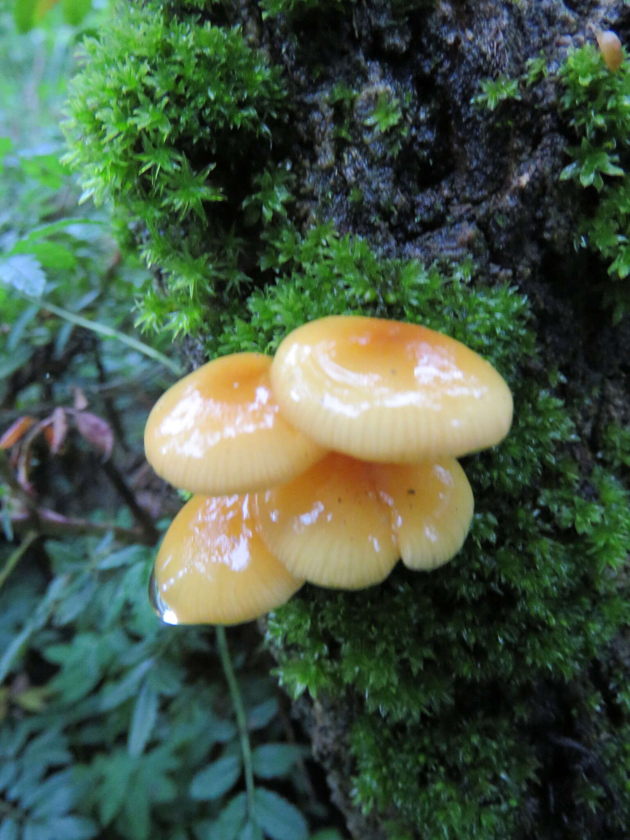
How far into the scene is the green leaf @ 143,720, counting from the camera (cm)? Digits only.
16.6
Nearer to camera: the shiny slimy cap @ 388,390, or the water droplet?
shiny slimy cap
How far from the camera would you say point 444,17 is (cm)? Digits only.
11.7
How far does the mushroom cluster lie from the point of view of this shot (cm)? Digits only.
10.9
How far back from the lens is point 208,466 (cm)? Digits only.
9.7
